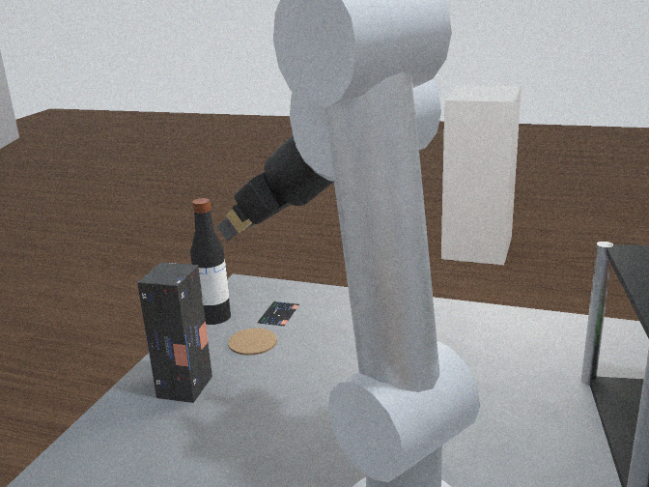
Q: Please tell me the depth of the coaster near (252, 341) as seen from the camera. Tell me briefly.
A: 121.2 cm, roughly.
Q: The spot at pixel (635, 485) or the spot at pixel (152, 405), farther from camera? Answer in a sentence.
A: It would be the spot at pixel (152, 405).
Q: distance camera the card near (278, 313)
Tell me briefly.
A: 130.8 cm or so.
Q: what is distance of the spot at pixel (205, 360) to the camera
Answer in a sentence.
A: That's 109.1 cm.
Q: Calculate the distance from the card near (278, 313) to the coaster near (252, 341). Tell me briefly.
A: Around 11.1 cm.
Q: How distant is the spot at pixel (365, 169) from the spot at pixel (205, 360)? Tell me briefly.
A: Roughly 57.5 cm in a straight line.
Q: Give the depth of the spot at pixel (621, 400) relative to the camera. Answer in a sentence.
A: I'd estimate 100.4 cm.
Q: Could you work out the distance between the spot at pixel (152, 405) and the spot at pixel (597, 388)? Tell me briefly.
A: Just about 66.8 cm.
